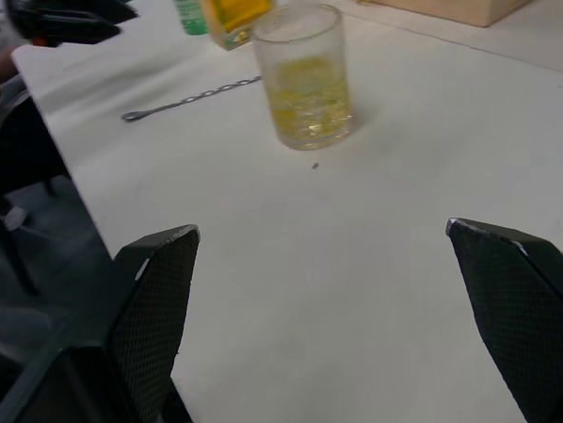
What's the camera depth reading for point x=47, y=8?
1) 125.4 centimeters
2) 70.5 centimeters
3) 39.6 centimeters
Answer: 3) 39.6 centimeters
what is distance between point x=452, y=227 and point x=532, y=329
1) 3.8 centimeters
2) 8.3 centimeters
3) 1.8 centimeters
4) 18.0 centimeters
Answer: 1) 3.8 centimeters
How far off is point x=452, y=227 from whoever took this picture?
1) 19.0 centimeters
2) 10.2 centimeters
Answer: 2) 10.2 centimeters
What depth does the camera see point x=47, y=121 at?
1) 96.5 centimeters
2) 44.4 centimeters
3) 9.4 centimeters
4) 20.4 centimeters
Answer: 2) 44.4 centimeters
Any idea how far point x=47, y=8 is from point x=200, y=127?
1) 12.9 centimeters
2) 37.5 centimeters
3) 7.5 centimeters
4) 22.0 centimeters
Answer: 4) 22.0 centimeters
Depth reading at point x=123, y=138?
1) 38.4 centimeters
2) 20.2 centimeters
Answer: 1) 38.4 centimeters
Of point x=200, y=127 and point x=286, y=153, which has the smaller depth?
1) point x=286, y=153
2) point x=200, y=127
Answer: 1) point x=286, y=153
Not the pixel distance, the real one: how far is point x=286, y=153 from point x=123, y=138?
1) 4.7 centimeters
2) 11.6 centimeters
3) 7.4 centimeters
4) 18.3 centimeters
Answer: 4) 18.3 centimeters
